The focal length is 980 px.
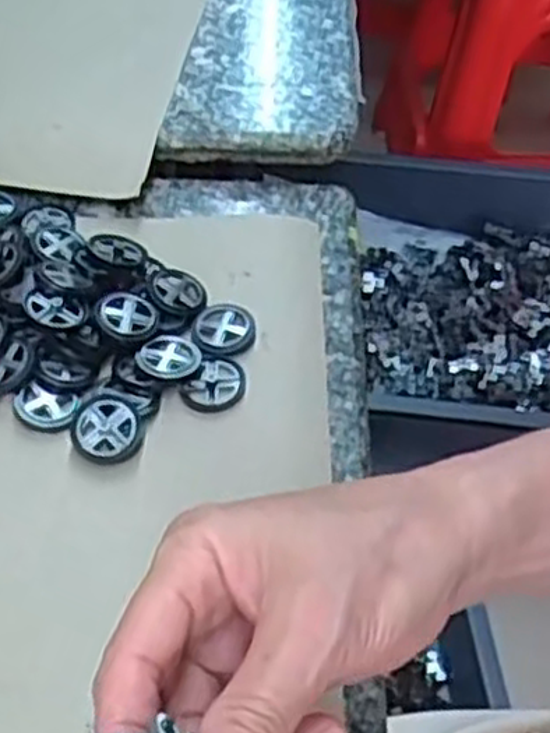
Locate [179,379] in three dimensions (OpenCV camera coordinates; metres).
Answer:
(-0.040, 0.005, 0.403)

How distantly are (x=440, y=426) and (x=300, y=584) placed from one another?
761mm

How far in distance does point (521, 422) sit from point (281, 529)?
78.0 cm

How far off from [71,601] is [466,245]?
0.995 metres

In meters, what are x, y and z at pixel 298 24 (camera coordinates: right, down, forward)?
(0.013, -0.195, 0.557)

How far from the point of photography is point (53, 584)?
0.349 meters

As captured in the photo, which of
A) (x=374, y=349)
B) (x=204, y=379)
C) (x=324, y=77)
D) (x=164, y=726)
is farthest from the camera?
(x=374, y=349)

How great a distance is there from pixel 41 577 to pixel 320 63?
0.317 m

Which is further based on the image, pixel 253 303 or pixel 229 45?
pixel 229 45

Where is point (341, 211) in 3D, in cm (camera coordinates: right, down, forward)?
(3.3, -7.6, 48.3)

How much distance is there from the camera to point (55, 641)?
0.334m

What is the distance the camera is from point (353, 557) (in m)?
0.256

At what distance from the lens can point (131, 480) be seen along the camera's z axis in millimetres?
378

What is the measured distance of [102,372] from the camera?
1.328 ft

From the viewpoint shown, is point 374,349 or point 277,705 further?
point 374,349

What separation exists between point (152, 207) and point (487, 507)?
10.28 inches

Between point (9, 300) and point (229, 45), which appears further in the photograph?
point (229, 45)

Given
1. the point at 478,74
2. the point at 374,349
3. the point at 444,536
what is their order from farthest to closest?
the point at 478,74 → the point at 374,349 → the point at 444,536

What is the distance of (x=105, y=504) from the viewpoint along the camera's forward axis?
0.371 metres

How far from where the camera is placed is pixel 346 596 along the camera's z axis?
0.251 m

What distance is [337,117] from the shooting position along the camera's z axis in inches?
19.53

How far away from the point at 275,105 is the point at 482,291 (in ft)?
2.321

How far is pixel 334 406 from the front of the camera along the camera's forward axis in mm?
409
